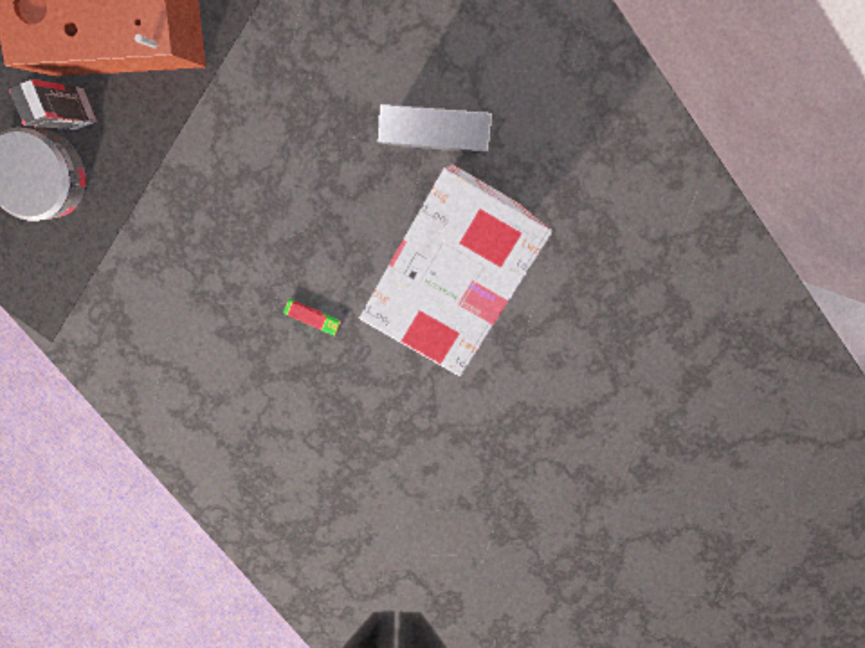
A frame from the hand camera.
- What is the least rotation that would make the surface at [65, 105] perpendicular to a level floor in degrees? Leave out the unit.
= 0
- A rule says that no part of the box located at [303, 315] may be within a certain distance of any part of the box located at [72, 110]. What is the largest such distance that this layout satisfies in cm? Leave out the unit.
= 25
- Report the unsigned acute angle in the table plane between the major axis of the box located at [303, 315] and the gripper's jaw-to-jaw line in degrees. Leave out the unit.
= 23
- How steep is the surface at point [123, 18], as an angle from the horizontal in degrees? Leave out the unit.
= 0
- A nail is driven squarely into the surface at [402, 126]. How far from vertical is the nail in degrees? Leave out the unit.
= 0
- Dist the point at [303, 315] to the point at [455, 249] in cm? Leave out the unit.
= 29
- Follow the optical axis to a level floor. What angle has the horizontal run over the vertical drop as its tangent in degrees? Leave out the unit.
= 15
